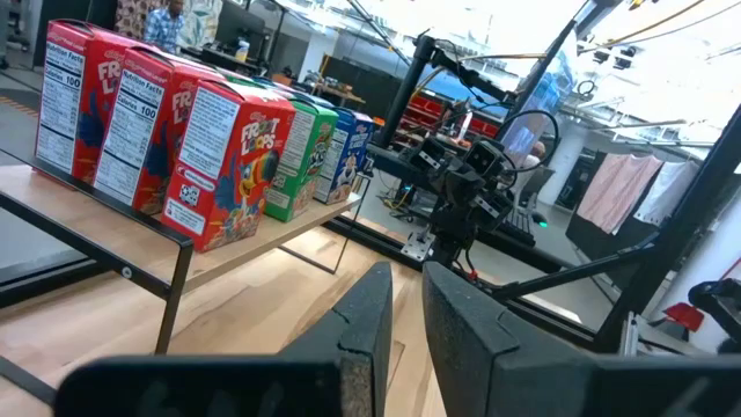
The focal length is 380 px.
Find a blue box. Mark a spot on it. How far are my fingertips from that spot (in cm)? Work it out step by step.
Where the fingertips would meet: at (408, 277), depth ≈ 11.0 cm
Blue box: at (353, 129), depth ≈ 48.1 cm
Forward = object depth − fingertip depth = 48.1 − 11.0 = 37.1 cm
Right of the fingertips ≈ -3.6 cm
Down from the fingertips ≈ -12.5 cm
Straight-line distance = √(forward² + right² + down²) = √(37.1² + (-3.6)² + (-12.5)²) = 39.3 cm
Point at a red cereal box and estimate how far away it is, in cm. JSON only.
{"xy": [86, 50], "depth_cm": 26.6}
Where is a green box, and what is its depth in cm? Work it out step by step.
Position in the image: (292, 190)
Opposite edges: (285, 221), (315, 105)
Size in pixels = √((315 − 285)² + (221 − 105)²) = 120 px
True size ≈ 12.2 cm
Distance from the camera = focal length × true size / size in pixels = 380 × 12.2 / 120 = 38.6 cm
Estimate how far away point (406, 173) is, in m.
1.22
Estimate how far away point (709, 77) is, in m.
4.05
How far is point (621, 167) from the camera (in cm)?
529.2
